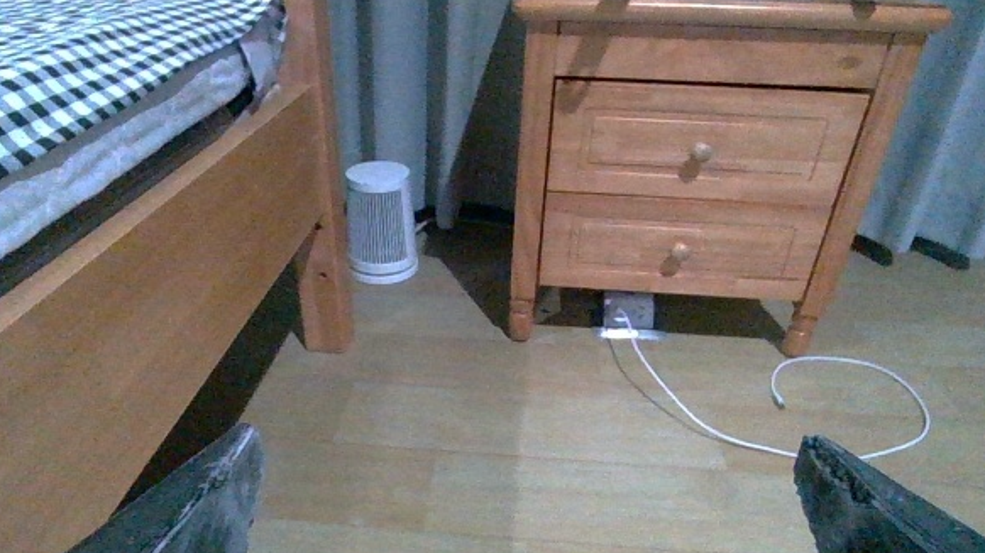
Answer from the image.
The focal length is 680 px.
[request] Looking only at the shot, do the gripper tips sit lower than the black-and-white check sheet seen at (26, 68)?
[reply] yes
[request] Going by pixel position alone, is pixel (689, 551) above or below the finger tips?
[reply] below
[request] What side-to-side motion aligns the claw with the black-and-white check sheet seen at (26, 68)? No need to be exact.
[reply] left: 11 inches
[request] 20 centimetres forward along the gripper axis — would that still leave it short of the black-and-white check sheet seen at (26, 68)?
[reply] yes
